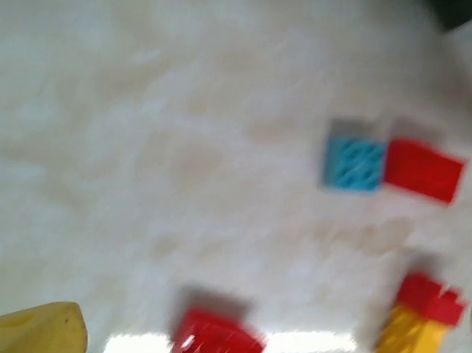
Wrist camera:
Question: Tool tip moves 20 centimeters along its heading. Still short of the small red lego at (420,294) afterwards?
Answer: nope

Question: Find: distance between gripper tips and the yellow brick at (409,344).
Answer: ~19.9 centimeters

Question: In the photo, does the blue lego at (354,160) appear to the left of the hand?
Answer: nope

